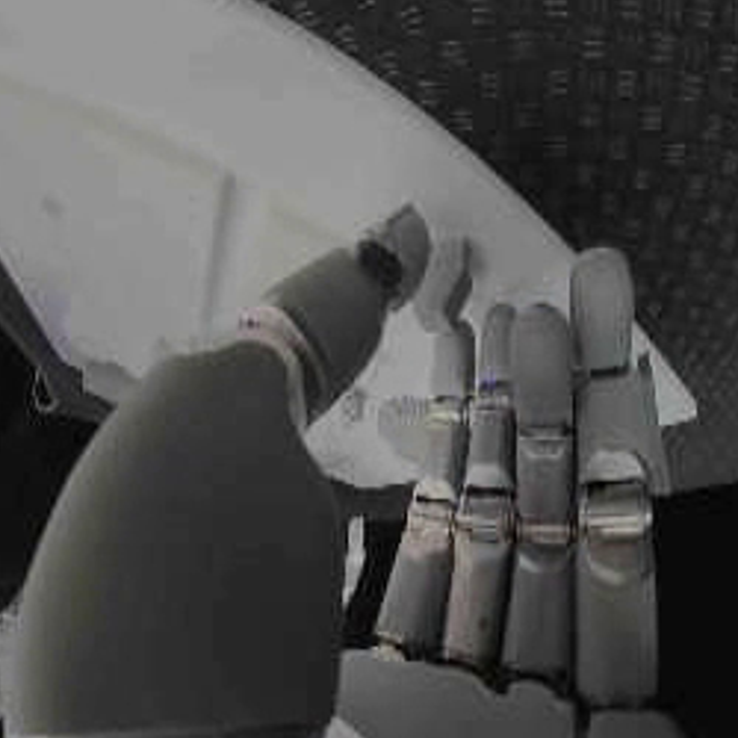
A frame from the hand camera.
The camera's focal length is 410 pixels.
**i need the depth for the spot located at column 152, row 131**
It's roughly 11.4 centimetres from the lens.

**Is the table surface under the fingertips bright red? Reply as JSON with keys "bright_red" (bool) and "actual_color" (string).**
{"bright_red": false, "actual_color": "white"}

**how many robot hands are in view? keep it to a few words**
One hand

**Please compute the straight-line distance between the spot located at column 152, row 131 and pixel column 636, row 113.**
My estimate is 14.5 centimetres.

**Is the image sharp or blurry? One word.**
Blurry

